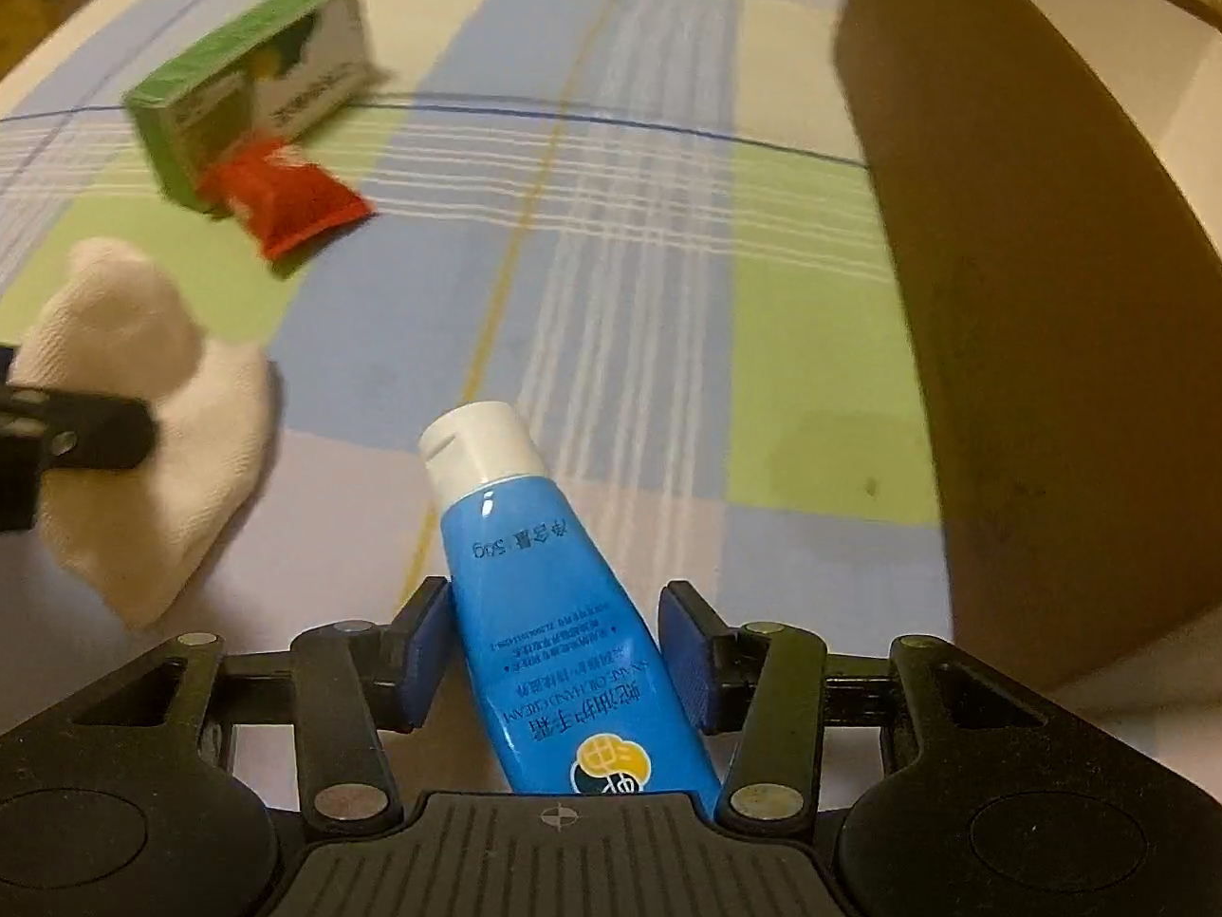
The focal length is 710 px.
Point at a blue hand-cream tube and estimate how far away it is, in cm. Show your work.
Position in the image: (549, 607)
Edge pixels: (466, 666), (625, 592)
Apparent size = √((625 - 466)² + (666 - 592)²) = 175 px
Actual size ≈ 3.2 cm
Depth = focal length · actual size / apparent size = 710 · 3.2 / 175 = 13.0 cm
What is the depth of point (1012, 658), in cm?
12.7
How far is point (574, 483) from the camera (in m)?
0.18
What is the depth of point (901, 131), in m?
0.23
